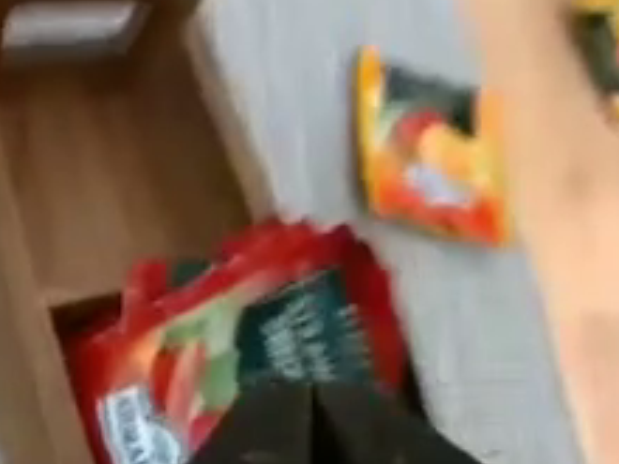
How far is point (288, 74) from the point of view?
1.106ft

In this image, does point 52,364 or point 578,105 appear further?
point 578,105

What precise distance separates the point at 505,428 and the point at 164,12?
6.99 inches

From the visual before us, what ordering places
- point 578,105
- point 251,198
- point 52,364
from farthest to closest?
point 578,105, point 251,198, point 52,364

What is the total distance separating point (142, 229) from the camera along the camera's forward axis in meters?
0.278

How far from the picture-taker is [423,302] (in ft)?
1.061

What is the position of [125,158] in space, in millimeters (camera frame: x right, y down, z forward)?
(-59, -23, 285)

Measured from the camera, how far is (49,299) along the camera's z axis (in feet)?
0.684

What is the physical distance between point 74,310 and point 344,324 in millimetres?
63

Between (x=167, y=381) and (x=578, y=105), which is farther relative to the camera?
(x=578, y=105)

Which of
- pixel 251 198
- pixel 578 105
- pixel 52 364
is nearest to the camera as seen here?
pixel 52 364

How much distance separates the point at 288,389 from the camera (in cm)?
9.7

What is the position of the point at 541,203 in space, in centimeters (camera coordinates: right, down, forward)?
(9.0, -1.1, 37.3)

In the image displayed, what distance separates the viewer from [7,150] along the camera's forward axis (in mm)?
267

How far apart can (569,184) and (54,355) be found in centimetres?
25.1

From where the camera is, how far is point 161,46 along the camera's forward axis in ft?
0.867

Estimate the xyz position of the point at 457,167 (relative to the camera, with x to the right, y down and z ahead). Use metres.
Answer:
(0.054, -0.024, 0.349)

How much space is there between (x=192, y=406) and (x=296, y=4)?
201 mm

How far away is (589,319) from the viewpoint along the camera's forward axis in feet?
1.178

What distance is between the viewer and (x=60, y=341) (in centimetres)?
20.8

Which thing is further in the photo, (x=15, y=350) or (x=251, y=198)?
(x=251, y=198)

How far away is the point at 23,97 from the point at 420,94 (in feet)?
0.510

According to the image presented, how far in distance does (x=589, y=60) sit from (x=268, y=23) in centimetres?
16.4
